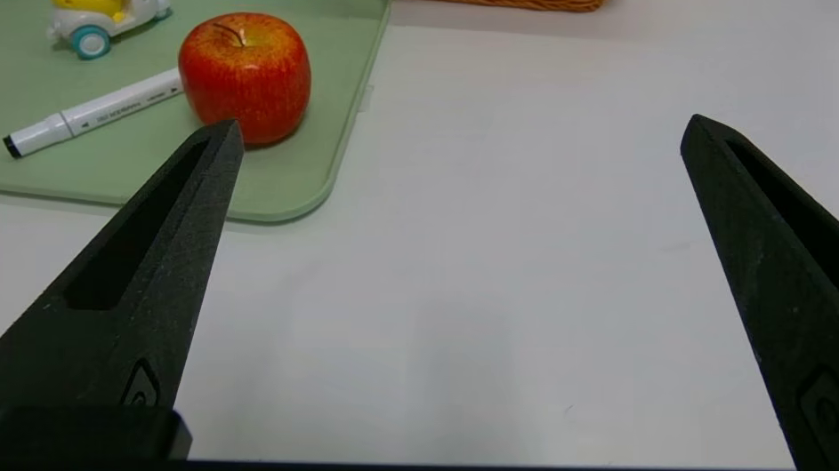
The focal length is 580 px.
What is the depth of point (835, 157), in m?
0.364
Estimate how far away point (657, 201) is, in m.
0.340
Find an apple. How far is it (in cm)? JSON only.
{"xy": [245, 75], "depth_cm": 32.3}
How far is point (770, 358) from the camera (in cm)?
8.7
